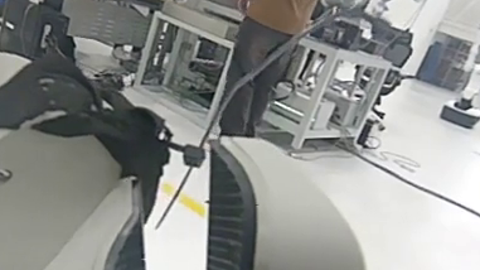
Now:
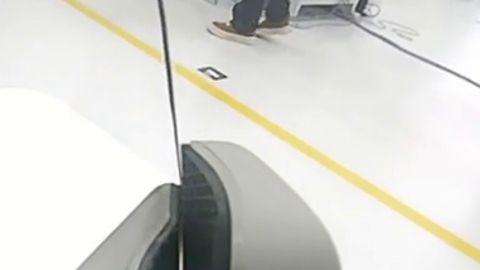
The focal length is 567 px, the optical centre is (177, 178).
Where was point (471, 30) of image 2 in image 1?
[471, 161]
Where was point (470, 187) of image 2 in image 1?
out of view
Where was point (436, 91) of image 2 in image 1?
[442, 222]
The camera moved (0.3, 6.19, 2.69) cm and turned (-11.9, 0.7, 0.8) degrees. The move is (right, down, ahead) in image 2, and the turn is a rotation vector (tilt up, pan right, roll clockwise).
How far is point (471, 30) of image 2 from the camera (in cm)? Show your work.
In image 1: (471, 161)
Lens distortion: small
With the camera's turn undone = (471, 161) rotated by (11.9, -0.7, -0.8) degrees = (470, 37)
Disparity in y = 37 - 30 = 7 px, too small to triangulate
Estimated depth ~ 526.5 cm
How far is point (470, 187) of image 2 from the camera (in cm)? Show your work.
In image 1: out of view, so can't triangulate
Estimated depth ~ 257.2 cm
